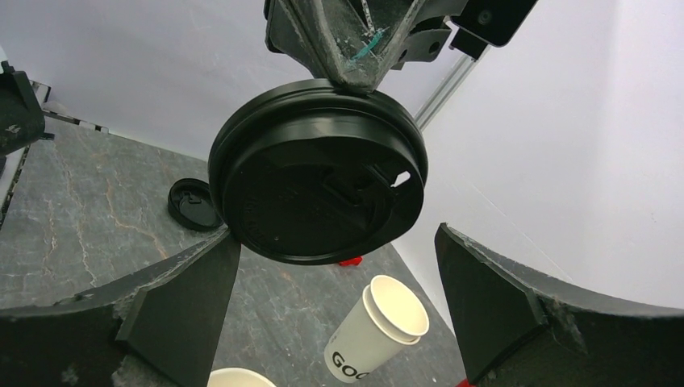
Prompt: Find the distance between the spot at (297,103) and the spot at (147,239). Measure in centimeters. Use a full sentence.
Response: The spot at (147,239) lies at a distance from the spot at (297,103) of about 41.1 cm.

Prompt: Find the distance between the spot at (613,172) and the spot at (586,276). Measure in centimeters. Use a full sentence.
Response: The spot at (586,276) lies at a distance from the spot at (613,172) of about 18.6 cm.

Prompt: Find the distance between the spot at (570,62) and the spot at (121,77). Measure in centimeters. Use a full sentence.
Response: The spot at (121,77) lies at a distance from the spot at (570,62) of about 84.2 cm.

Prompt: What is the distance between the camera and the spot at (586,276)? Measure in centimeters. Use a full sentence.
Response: Seen from the camera, the spot at (586,276) lies at a depth of 59.7 cm.

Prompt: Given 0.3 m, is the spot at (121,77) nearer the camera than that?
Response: nope

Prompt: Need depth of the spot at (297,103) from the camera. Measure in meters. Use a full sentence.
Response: The depth of the spot at (297,103) is 0.110 m.

